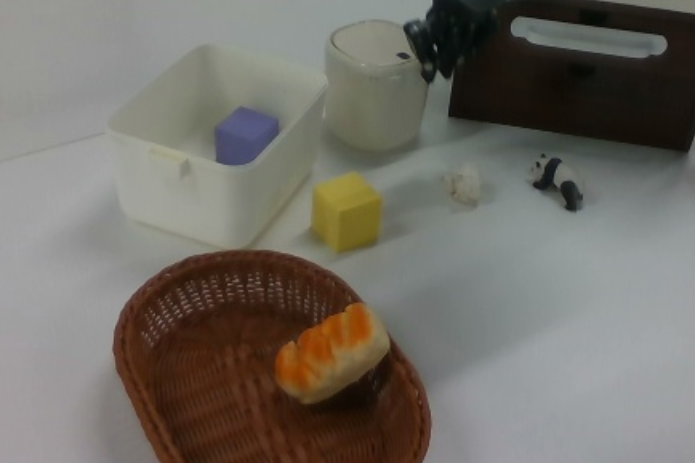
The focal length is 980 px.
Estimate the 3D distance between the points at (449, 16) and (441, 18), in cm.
1.1
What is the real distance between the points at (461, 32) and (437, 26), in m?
0.045
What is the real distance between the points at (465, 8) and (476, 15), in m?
0.018
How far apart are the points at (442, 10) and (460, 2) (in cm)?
2.8
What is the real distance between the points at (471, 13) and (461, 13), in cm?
1.1
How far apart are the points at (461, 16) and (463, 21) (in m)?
0.044
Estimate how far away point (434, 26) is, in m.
1.137
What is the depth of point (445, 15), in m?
1.130
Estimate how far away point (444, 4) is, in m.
1.111
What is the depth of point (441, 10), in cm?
112.0
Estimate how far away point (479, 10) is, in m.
1.110
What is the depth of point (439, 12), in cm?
112.4
